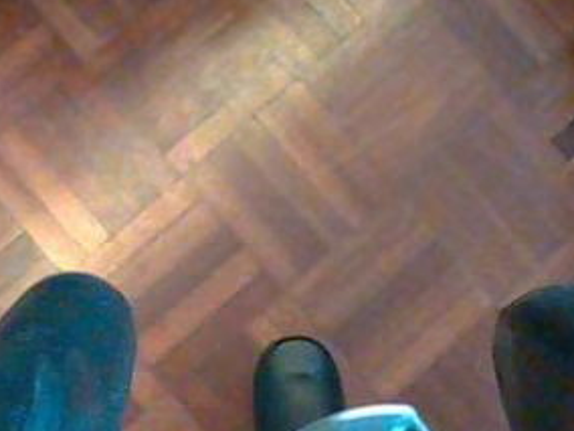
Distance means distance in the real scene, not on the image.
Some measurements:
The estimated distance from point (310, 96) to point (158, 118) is 13 cm.
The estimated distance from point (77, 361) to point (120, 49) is 63 cm.
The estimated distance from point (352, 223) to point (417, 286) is 7 cm.
